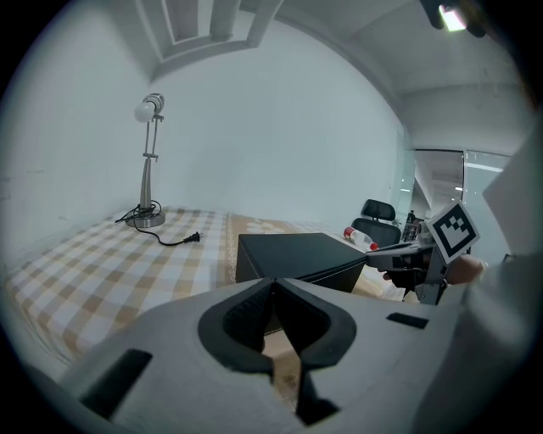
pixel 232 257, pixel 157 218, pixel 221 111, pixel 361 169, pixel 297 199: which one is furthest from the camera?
pixel 361 169

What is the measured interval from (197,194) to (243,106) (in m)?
0.53

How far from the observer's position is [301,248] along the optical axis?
7.44 inches

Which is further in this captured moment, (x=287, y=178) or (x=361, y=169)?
(x=361, y=169)

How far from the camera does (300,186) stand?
2.570 feet

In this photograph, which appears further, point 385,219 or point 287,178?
point 385,219

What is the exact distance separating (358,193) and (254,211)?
943mm

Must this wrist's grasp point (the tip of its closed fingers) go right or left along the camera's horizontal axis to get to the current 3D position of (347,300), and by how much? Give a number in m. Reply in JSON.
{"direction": "right", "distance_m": 0.038}

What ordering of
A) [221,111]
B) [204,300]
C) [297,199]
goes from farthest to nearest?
[297,199], [221,111], [204,300]

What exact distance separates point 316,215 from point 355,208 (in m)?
0.48

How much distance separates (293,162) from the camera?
728mm

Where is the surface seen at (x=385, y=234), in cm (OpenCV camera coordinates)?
(114.2, 18.3, 102.0)

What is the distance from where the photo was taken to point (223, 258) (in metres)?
0.29

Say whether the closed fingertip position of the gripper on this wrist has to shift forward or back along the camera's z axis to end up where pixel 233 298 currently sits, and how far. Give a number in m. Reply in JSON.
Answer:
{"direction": "back", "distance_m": 0.040}

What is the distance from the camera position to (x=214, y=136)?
0.55 m

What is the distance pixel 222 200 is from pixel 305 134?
0.64 m

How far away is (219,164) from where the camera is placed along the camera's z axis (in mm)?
594

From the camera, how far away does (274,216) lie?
30.32 inches

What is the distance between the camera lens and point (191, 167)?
1.803 ft

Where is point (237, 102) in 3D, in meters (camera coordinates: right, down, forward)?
(-0.175, -0.601, 0.535)

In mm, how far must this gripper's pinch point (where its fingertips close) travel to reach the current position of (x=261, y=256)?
49

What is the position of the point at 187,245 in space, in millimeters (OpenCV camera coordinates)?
(-228, 80, 307)

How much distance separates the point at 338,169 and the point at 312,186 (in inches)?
11.06

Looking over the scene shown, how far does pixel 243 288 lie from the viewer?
0.09 meters

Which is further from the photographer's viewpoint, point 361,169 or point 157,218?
point 361,169

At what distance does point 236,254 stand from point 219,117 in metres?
0.66

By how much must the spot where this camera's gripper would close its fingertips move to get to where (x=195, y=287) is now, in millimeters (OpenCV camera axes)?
(-138, 71, 75)
